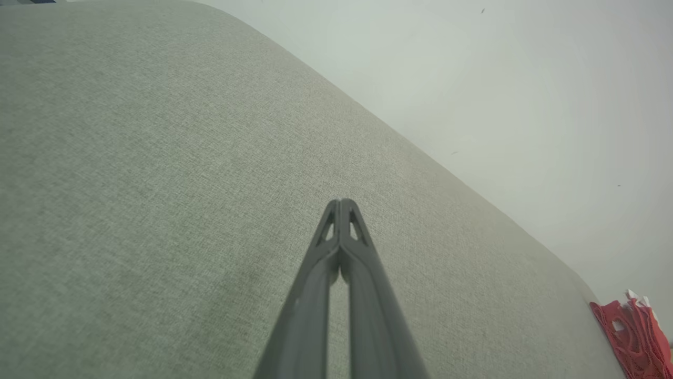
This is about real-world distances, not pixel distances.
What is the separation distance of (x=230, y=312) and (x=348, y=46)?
59.0 centimetres

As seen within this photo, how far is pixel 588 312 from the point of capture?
16.83 inches

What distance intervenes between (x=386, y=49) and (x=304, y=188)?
0.483 m

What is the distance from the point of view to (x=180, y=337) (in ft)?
0.406

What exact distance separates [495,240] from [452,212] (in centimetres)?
8.8

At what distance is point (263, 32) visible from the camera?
575 mm

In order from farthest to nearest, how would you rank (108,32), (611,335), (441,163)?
(441,163)
(611,335)
(108,32)

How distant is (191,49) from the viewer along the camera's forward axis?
26.1 cm

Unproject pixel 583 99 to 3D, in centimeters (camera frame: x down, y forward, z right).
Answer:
(-22.5, 53.1, 53.4)

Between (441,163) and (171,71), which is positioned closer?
(171,71)

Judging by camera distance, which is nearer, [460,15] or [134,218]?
[134,218]

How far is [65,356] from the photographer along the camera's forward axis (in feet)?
0.319

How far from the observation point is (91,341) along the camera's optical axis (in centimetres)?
10.5

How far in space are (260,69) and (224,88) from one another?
0.081 m

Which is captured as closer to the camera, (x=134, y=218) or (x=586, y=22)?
(x=134, y=218)

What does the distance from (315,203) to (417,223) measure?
12.1 centimetres

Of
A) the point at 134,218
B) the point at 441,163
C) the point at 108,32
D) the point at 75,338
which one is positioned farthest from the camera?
the point at 441,163

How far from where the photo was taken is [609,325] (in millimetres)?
417

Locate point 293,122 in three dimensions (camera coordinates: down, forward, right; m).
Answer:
(-0.084, 0.269, -0.047)

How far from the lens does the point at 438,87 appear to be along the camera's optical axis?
57.5cm

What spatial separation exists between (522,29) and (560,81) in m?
0.143

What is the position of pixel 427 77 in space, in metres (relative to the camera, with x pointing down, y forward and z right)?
(-0.280, 0.567, 0.201)

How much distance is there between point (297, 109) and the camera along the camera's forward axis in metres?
0.290
